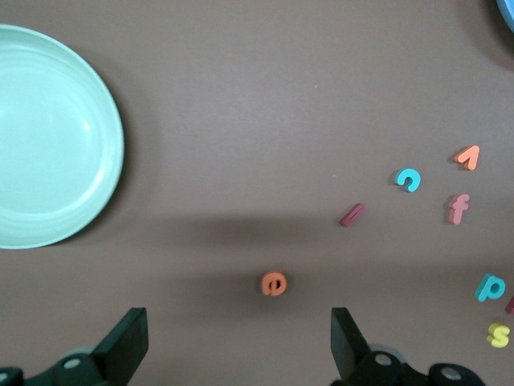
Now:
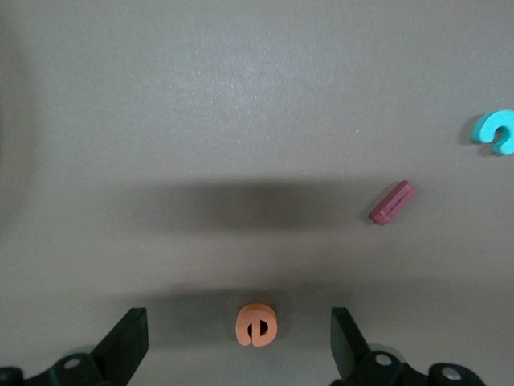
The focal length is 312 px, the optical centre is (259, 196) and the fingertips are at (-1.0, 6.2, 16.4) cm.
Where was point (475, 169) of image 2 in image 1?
[397, 198]
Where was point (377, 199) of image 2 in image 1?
[343, 212]
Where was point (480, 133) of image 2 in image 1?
[397, 179]
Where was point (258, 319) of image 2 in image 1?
[275, 279]
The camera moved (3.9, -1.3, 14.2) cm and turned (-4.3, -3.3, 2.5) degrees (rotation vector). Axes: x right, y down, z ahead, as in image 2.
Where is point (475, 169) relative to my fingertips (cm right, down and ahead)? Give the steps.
Same point in image 1: (397, 198)
Lens distortion: small
Corrected for the turn = (397, 198) rotated by (4.3, 3.3, -2.5) degrees = (419, 168)
Parallax in x = 419 - 475 = -56 px
Pixels from centre = 419 - 259 = 160 px
Depth = (focal length * move right - pixels from centre * move ahead) / parallax = (312 * 3.9 - 160 * 14.2) / (-56) = (1216.8 - 2272) / (-56) = -1055.2 / (-56) = 18.8 cm
Right of the camera ≈ 13.2 cm
Down from the camera ≈ -1.7 cm
From the fingertips = (right, down, depth) - fingertips = (13.2, -1.7, 18.8) - (-1.0, 6.2, 16.4) = (14.2, -7.9, 2.4) cm
Between the fingers? no
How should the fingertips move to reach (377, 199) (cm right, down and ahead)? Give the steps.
Same point in image 1: (343, 212)
Lens distortion: small
Corrected for the turn = (343, 212) rotated by (4.3, 3.3, -2.5) degrees = (363, 185)
Parallax in x = 363 - 377 = -14 px
Pixels from centre = 363 - 259 = 104 px
Depth = (focal length * move right - pixels from centre * move ahead) / parallax = (312 * 3.9 - 104 * 14.2) / (-14) = (1216.8 - 1476.8) / (-14) = -260 / (-14) = 18.6 cm
Right of the camera = (x - centre x) * depth / focal length = (377 - 259) * 18.6 / 312 = 7.0 cm
Down from the camera = (y - centre y) * depth / focal length = (199 - 196) * 18.6 / 312 = 0.2 cm
From the fingertips = (right, down, depth) - fingertips = (7.0, 0.2, 18.6) - (-1.0, 6.2, 16.4) = (8.0, -6.0, 2.2) cm
Between the fingers? no
